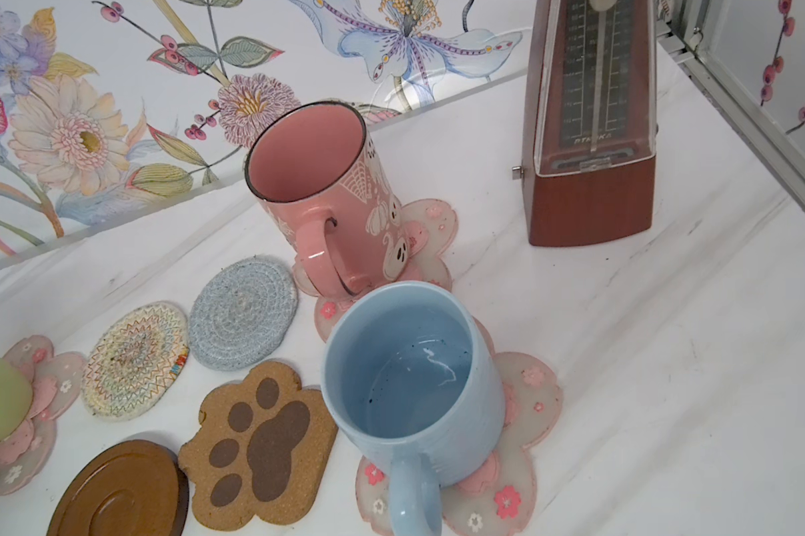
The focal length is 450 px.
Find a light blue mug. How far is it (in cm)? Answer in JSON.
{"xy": [411, 385], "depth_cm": 32.4}
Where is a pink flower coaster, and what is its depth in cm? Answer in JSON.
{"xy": [428, 215], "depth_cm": 40.3}
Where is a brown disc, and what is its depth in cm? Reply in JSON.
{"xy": [117, 524], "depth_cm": 32.8}
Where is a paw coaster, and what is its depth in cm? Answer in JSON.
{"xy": [255, 457], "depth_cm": 32.7}
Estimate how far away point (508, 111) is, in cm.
44.6
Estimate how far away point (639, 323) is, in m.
0.313
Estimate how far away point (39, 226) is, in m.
0.544
